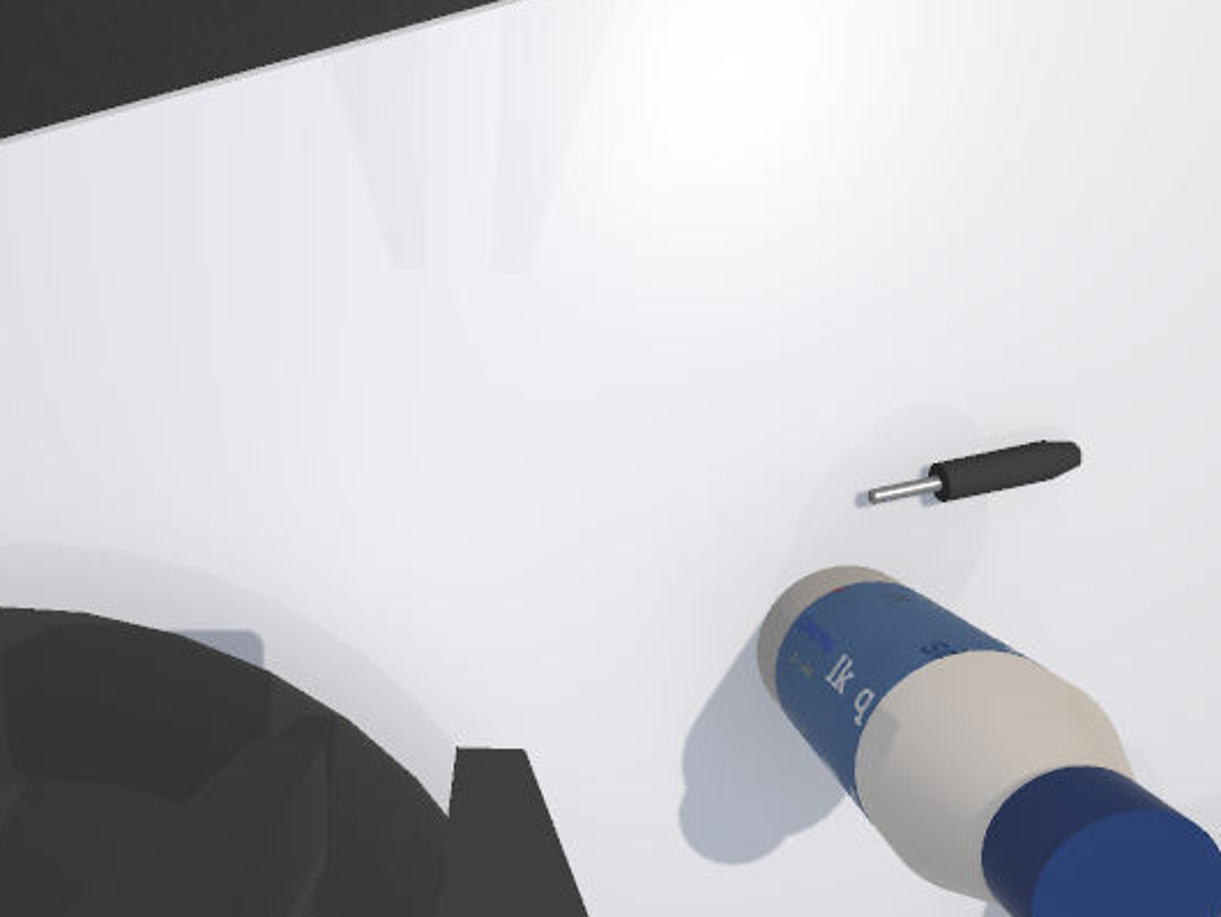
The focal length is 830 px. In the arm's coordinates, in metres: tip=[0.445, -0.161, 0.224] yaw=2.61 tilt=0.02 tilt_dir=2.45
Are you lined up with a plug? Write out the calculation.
Plug: pixel (987, 473)
Where the gripper would land: (447, 525)
Error right in the picture: about 0.135 m
Error up in the picture: about 0.020 m
Picture right, in the arm's axes = (cos(yaw), sin(yaw)) = (cos(2.61), sin(2.61)) = (-0.862, 0.507)
Picture up, in the arm's axes = (-sin(yaw), cos(yaw)) = (-0.507, -0.862)
Move = error right * picture right + error up * picture up = 0.135 * (-0.862, 0.507) + 0.020 * (-0.507, -0.862) = (-0.127, 0.051) m
New position = tip + move = (0.445, -0.161) + (-0.127, 0.051) = (0.318, -0.110) m
Length of the move = sqrt((-0.127)^2 + 0.051^2) = 0.137 m
Lined up (within 0.02 m)? 0.137 >= 0.02, so no
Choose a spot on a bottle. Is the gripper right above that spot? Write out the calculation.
Bottle: pixel (991, 775)
Where the gripper would land: (447, 525)
Error right in the picture: about 0.096 m
Error up in the picture: about -0.020 m
Picture right, in the arm's axes = (cos(yaw), sin(yaw)) = (cos(2.61), sin(2.61)) = (-0.862, 0.507)
Picture up, in the arm's axes = (-sin(yaw), cos(yaw)) = (-0.507, -0.862)
Move = error right * picture right + error up * picture up = 0.096 * (-0.862, 0.507) + (-0.020) * (-0.507, -0.862) = (-0.073, 0.066) m
New position = tip + move = (0.445, -0.161) + (-0.073, 0.066) = (0.372, -0.095) m
Length of the move = sqrt((-0.073)^2 + 0.066^2) = 0.098 m
Lined up (within 0.02 m)? 0.098 >= 0.02, so no
